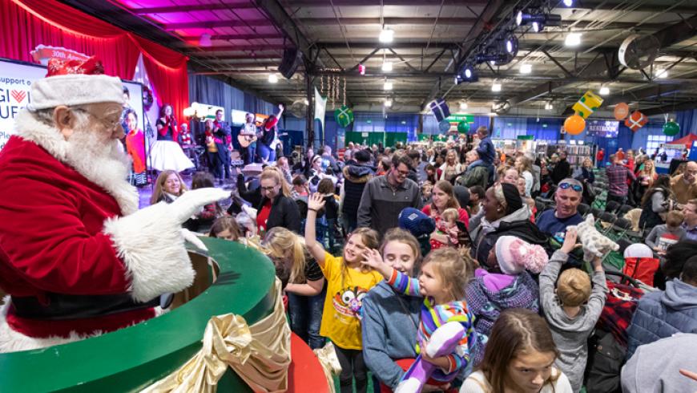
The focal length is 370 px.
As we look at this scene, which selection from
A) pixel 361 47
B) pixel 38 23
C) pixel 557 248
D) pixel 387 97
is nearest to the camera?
pixel 557 248

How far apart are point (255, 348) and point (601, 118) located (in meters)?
31.9

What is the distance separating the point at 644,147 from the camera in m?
26.7

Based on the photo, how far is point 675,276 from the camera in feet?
7.38

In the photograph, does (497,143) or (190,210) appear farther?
(497,143)

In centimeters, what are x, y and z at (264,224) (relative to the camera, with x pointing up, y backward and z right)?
(-29, -378, -85)

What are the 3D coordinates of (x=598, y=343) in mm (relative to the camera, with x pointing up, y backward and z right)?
(-857, -2182, 1455)

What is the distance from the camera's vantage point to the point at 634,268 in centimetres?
312

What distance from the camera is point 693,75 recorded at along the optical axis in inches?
571

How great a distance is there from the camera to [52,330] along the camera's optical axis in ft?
3.33

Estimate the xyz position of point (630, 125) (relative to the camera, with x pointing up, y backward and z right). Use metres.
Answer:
(3.24, -17.09, 12.86)

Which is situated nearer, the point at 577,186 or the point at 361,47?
the point at 577,186

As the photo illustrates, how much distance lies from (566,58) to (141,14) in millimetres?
13032

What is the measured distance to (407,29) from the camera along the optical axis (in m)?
9.99

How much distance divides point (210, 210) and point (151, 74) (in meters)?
8.40

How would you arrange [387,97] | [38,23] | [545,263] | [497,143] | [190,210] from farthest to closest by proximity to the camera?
1. [387,97]
2. [497,143]
3. [38,23]
4. [545,263]
5. [190,210]

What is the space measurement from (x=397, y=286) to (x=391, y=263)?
32 centimetres

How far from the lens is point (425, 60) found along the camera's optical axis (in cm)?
1418

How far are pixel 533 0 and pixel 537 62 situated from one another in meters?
8.19

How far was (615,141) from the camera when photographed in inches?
1078

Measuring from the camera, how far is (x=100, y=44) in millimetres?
8078

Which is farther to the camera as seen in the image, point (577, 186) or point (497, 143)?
point (497, 143)

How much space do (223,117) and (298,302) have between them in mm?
15616
